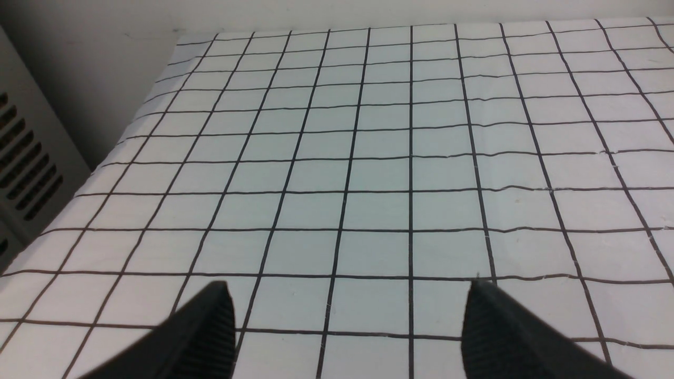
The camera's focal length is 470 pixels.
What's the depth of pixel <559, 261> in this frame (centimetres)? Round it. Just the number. 29
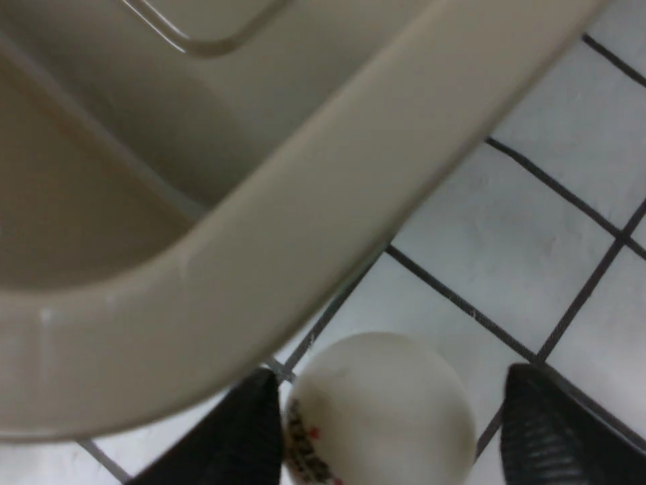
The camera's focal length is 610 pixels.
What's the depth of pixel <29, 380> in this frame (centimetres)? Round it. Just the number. 6
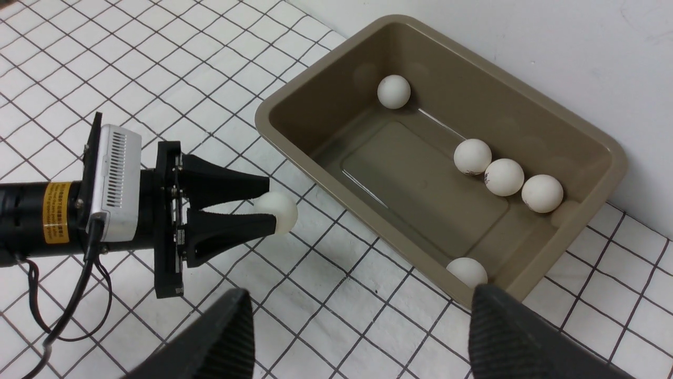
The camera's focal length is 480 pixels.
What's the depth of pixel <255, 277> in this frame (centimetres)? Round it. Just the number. 48
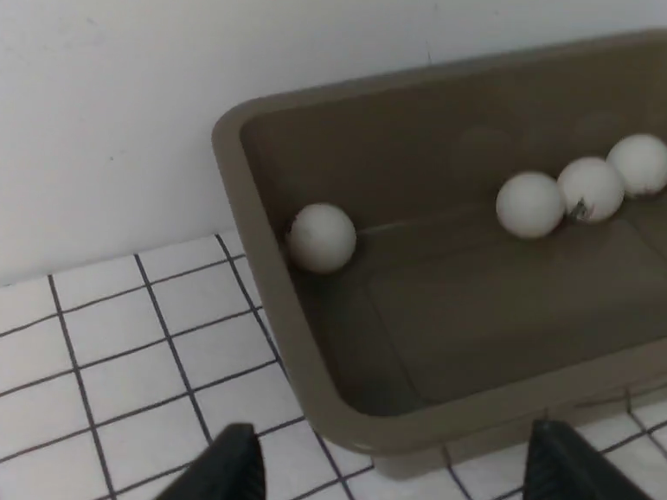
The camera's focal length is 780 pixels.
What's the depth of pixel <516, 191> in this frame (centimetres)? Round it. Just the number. 46
